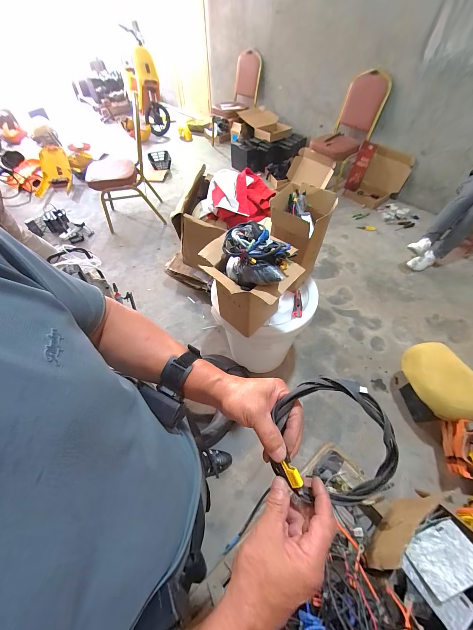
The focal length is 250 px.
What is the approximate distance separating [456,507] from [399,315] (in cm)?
98.6

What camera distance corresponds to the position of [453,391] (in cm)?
104.3

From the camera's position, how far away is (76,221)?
2133mm

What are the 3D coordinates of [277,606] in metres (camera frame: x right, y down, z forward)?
(0.037, 0.261, 0.222)

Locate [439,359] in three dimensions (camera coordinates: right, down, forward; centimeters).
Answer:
(90.6, 19.8, 110.9)

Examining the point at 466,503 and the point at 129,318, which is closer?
the point at 129,318

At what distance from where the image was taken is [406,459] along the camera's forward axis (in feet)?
3.819

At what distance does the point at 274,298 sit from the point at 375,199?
7.454ft

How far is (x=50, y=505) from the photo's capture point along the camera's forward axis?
161mm

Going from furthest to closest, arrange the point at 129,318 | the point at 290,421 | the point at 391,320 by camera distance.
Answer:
the point at 391,320
the point at 129,318
the point at 290,421

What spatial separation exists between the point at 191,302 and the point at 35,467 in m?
1.655

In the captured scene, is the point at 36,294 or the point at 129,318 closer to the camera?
the point at 36,294

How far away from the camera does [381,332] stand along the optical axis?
1551 millimetres

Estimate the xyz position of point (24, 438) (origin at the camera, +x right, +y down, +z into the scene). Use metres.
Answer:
(-0.133, 0.077, 0.155)

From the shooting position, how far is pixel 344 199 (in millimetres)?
2438

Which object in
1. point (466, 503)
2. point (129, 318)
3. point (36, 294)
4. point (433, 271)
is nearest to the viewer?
point (36, 294)

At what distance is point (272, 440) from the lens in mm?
290

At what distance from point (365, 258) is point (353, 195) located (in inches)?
34.42

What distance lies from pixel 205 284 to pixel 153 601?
1450mm

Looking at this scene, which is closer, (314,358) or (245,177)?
(245,177)

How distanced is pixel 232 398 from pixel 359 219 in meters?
2.424

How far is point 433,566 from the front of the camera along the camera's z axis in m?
0.659

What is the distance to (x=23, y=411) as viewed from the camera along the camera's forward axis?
0.158 meters
